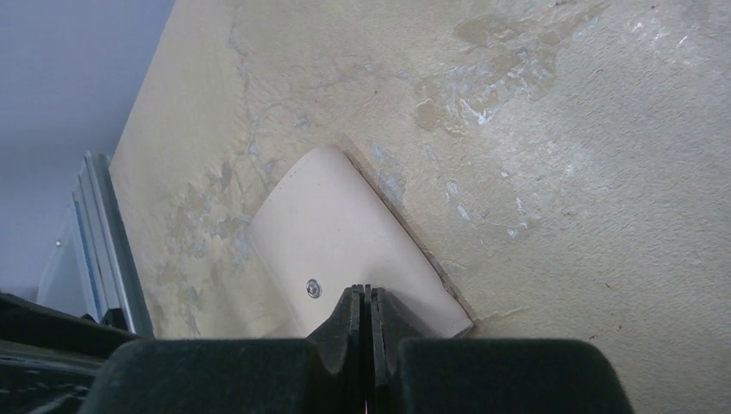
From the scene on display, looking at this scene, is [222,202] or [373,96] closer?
[373,96]

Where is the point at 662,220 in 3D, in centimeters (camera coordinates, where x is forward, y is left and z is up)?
(11.0, -8.6, -0.3)

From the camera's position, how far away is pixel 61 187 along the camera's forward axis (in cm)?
45.2

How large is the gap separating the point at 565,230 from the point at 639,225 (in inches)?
0.82

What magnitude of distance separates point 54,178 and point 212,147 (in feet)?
1.004

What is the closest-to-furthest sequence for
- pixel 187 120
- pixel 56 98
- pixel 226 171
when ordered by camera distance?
pixel 226 171 → pixel 187 120 → pixel 56 98

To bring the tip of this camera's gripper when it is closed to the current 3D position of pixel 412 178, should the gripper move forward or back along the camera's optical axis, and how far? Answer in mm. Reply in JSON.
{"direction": "forward", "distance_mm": 19}

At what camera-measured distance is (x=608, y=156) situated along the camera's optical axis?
0.120 meters

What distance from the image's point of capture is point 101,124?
410mm

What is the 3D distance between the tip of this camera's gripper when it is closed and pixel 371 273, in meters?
0.016

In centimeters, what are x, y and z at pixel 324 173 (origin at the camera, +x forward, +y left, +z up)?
(17.7, 2.2, 1.8)

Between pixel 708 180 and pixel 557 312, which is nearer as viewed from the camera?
pixel 708 180

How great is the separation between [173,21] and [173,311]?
0.252 meters

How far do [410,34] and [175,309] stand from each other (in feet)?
0.887

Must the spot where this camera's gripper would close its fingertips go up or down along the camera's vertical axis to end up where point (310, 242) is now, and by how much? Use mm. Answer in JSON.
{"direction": "up", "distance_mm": 21}

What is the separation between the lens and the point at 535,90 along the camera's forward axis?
5.30 inches

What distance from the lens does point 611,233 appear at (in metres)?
0.118

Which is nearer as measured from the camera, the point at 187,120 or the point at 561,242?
the point at 561,242

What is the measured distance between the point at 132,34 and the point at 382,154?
32.4cm

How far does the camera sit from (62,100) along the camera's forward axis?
0.372m

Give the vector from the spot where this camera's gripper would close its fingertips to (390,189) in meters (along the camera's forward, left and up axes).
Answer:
(0.026, -0.011, 0.046)

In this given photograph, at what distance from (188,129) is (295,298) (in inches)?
7.56

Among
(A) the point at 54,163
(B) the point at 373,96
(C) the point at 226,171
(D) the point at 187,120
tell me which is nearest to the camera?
(B) the point at 373,96

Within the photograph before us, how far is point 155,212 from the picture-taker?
33.1cm

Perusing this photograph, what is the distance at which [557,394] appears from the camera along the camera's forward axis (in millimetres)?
31

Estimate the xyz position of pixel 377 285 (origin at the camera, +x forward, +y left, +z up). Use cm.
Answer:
(15.6, -0.2, -3.1)

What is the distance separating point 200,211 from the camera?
0.281 meters
